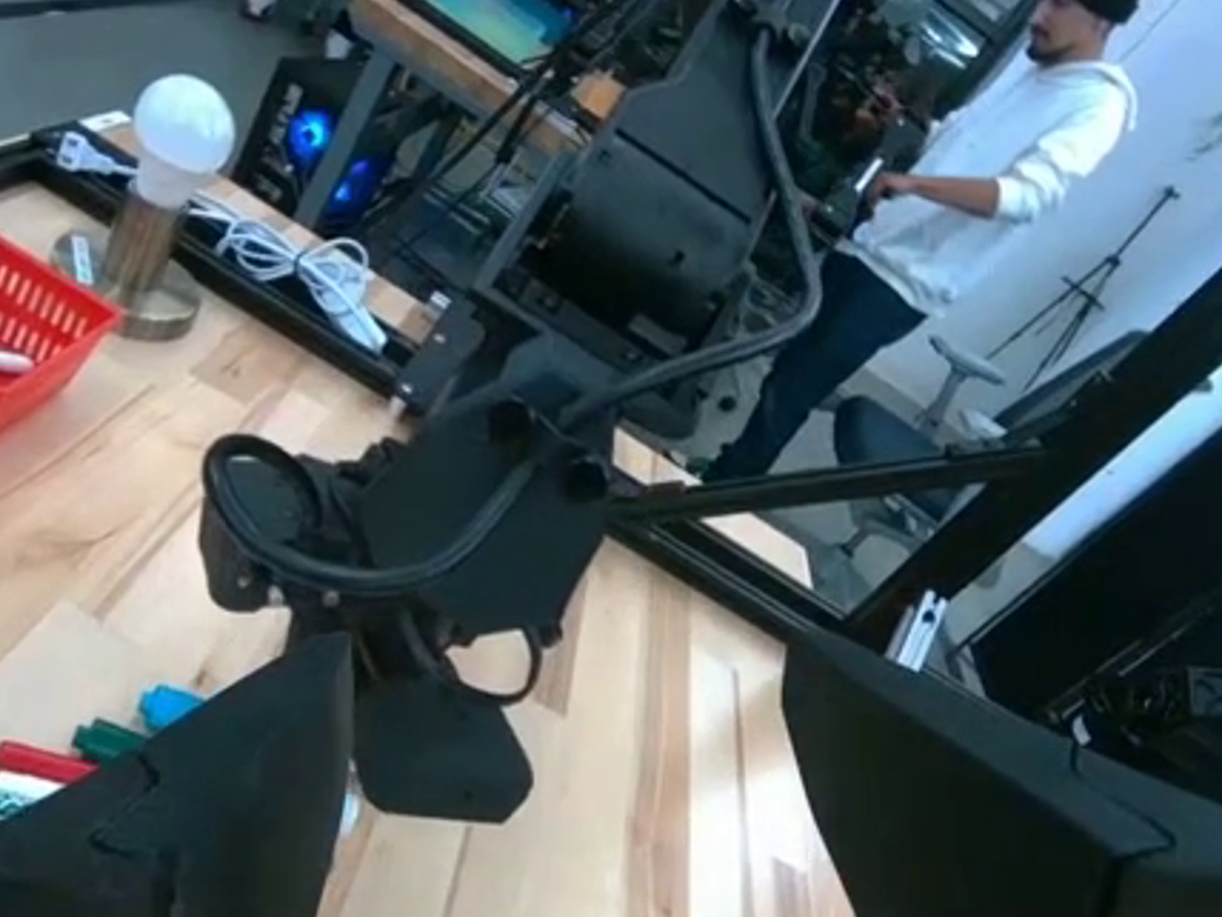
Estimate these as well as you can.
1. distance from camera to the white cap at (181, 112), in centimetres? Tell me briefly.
Close to 53.9 cm.
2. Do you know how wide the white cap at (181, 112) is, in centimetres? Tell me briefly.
roughly 5.3 cm
